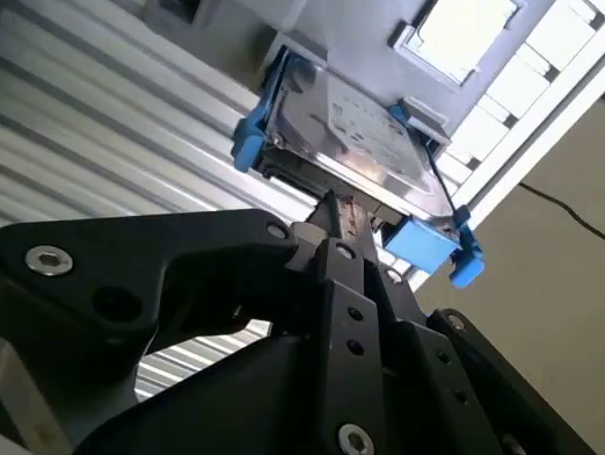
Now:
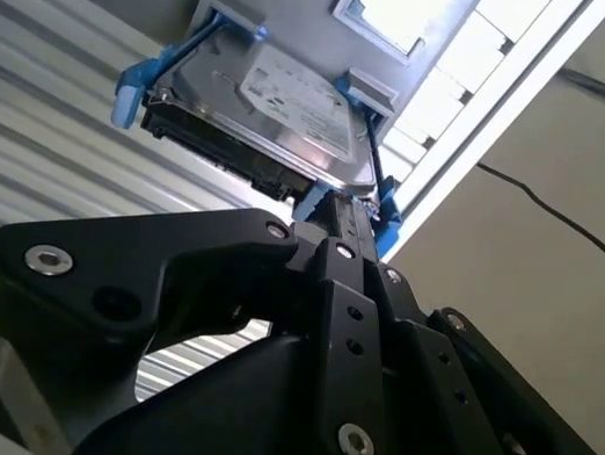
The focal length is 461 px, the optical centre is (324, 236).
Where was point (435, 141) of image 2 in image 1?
[480, 162]
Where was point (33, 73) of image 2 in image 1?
[104, 104]
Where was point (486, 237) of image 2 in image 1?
[499, 241]
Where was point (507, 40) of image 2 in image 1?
[551, 67]
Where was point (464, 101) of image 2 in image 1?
[509, 125]
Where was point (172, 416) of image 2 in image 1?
on the gripper
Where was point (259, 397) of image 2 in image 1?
on the gripper
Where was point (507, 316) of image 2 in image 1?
[520, 318]
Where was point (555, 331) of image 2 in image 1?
[568, 333]
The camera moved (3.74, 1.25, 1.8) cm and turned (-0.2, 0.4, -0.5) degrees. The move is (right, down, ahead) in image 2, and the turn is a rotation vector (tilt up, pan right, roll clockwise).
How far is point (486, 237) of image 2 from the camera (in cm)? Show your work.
In image 1: (499, 241)
Lens distortion: small
Corrected for the turn = (499, 241) rotated by (0.2, -0.4, 0.5) degrees = (495, 241)
Shift in x = 495 - 486 = 9 px, too small to triangulate
Depth ≈ 135.5 cm
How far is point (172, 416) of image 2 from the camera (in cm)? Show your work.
In image 1: it moves with the camera, so can't triangulate
Depth ≈ 6.4 cm
